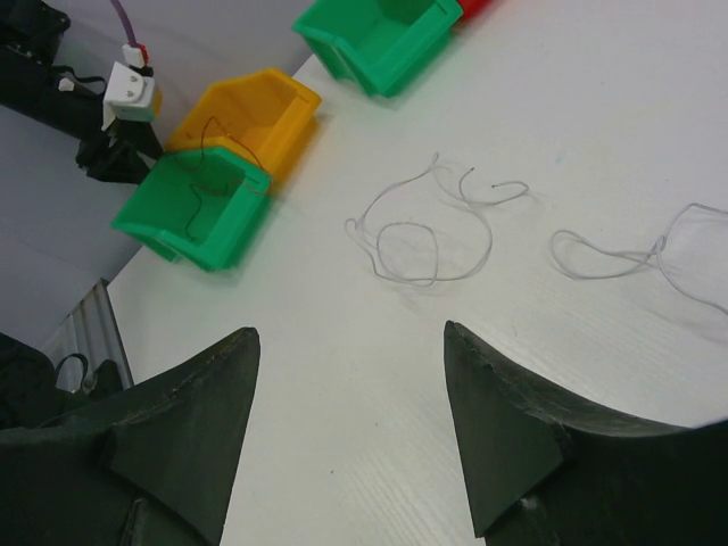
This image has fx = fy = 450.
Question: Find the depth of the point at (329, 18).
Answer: 21.6 in

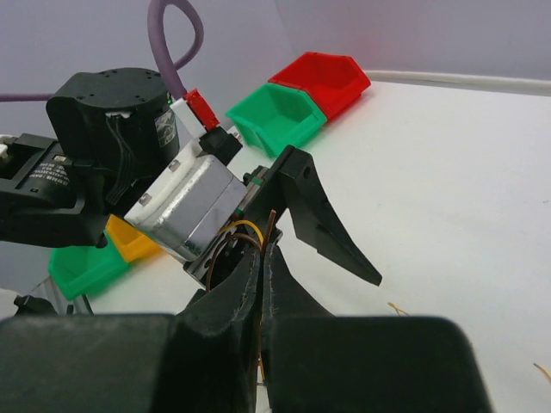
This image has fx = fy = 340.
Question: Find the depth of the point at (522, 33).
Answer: 19.6 in

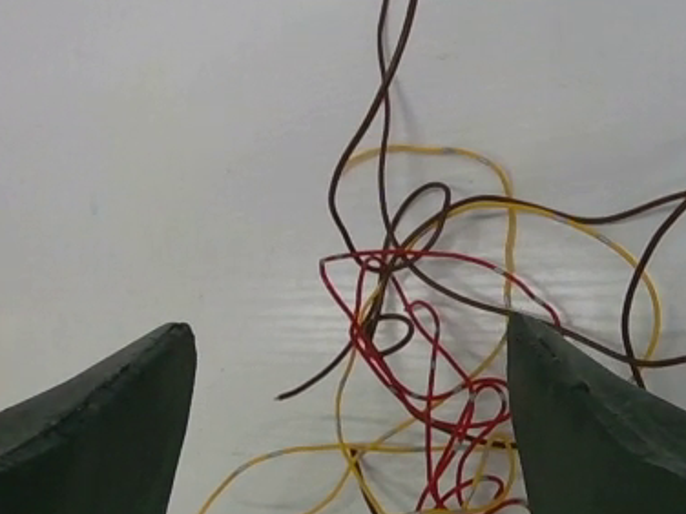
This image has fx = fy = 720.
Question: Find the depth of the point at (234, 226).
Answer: 11.1 in

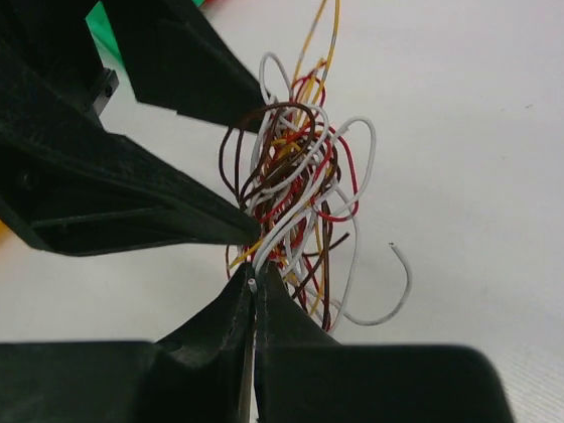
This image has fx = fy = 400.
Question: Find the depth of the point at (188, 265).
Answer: 14.1 in

